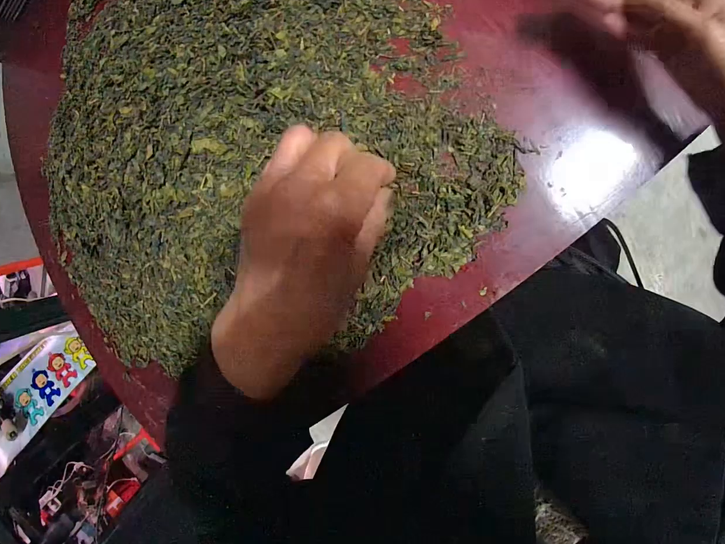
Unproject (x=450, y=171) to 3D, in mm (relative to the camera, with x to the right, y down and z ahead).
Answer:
(57, -67, 226)

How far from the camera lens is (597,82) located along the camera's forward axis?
0.629 feet

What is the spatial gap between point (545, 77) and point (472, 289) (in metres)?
0.164

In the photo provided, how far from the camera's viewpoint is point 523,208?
0.734ft

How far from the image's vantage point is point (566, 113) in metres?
0.203

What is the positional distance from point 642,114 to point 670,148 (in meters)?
0.036

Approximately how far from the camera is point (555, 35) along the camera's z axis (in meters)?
0.193

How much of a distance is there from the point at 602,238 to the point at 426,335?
0.723 feet

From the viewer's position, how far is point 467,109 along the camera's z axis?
21.7cm

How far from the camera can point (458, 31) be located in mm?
207

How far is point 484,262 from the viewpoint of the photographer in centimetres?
23.7

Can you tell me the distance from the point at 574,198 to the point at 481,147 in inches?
2.94

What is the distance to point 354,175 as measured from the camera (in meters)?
0.164

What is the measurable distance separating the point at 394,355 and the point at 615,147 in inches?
9.01

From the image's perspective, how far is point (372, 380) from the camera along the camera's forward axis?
28.1 cm

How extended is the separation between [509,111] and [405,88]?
0.073m

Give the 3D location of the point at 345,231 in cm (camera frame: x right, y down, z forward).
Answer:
(-0.8, -1.8, 15.9)

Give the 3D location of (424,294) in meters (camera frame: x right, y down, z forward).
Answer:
(0.044, 0.016, 0.250)
